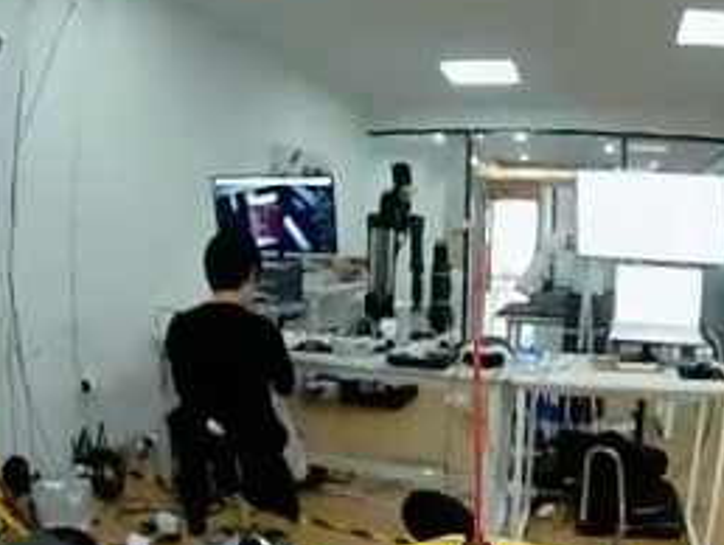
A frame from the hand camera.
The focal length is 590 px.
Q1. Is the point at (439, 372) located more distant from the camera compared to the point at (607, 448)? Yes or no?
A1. yes

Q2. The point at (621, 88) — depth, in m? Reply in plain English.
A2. Somewhere near 4.63 m.

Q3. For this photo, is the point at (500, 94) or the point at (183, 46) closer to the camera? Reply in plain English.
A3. It's the point at (183, 46).

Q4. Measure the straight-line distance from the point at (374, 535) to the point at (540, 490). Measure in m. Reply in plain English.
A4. Looks like 0.84 m.

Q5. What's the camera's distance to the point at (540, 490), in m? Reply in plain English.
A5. The depth is 2.54 m.

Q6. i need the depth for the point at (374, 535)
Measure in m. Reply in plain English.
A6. Maybe 2.25 m.

